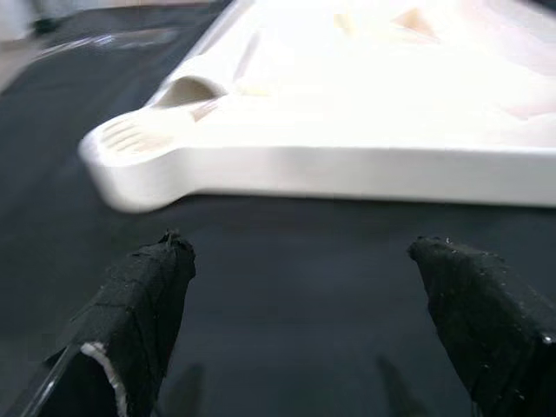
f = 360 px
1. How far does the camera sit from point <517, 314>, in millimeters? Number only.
63
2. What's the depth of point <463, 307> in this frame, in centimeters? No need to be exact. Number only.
8
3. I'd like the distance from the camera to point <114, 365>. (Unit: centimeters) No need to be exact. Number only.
6
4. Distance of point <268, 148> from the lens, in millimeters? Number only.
194
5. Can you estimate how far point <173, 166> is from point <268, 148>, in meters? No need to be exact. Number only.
0.06
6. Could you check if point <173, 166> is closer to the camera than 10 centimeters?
no
